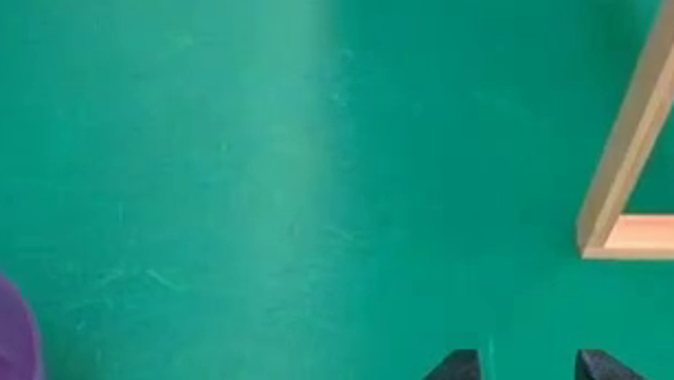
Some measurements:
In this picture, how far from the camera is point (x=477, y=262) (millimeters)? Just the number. 304
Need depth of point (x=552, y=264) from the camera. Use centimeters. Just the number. 30.1
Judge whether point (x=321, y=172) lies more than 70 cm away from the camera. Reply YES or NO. NO.
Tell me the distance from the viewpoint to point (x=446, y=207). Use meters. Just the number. 0.324
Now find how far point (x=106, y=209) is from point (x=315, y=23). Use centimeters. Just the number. 15.6
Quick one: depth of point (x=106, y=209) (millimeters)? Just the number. 331
